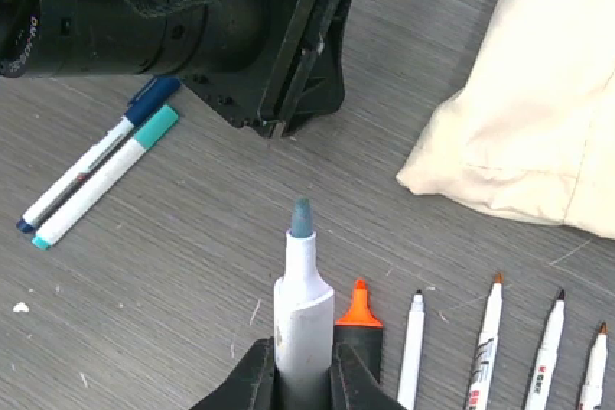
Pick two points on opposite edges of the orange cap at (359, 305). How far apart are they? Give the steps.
Actual span ~ 2.7 cm
Edge pixels: (359, 325), (361, 279)
Span in pixels = sqrt((361 - 359)**2 + (325 - 279)**2) = 46 px
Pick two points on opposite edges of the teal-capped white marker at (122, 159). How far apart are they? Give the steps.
Actual span ~ 12.2 cm
Edge pixels: (36, 246), (172, 110)
Span in pixels = sqrt((172 - 36)**2 + (246 - 110)**2) = 192 px
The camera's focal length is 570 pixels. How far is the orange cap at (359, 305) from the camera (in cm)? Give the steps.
Depth = focal length * actual span / span in pixels = 570 * 2.7 / 46 = 33.5 cm
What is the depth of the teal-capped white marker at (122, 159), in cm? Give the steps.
Depth = focal length * actual span / span in pixels = 570 * 12.2 / 192 = 36.2 cm
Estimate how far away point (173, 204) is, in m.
0.360
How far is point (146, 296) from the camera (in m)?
0.352
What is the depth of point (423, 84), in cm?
35.2
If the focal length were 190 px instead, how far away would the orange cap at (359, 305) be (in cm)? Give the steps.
Depth = focal length * actual span / span in pixels = 190 * 2.7 / 46 = 11.2 cm
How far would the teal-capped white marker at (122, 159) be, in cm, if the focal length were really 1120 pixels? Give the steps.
Depth = focal length * actual span / span in pixels = 1120 * 12.2 / 192 = 71.2 cm
